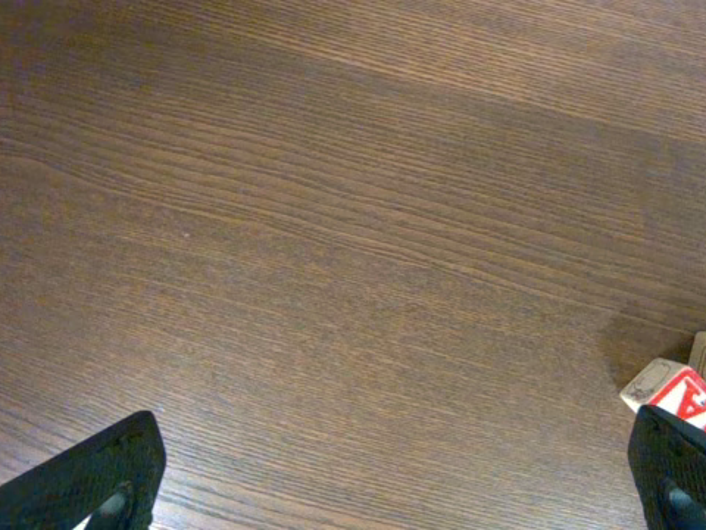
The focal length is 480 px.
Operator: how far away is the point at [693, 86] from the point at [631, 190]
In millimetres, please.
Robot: 71 millimetres
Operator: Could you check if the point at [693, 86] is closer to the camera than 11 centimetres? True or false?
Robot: false
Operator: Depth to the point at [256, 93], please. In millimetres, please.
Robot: 290 millimetres
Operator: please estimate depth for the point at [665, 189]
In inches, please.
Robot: 9.9 inches
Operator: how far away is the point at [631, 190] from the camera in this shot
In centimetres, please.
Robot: 25.3 centimetres
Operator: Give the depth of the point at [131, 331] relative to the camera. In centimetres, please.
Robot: 29.0 centimetres
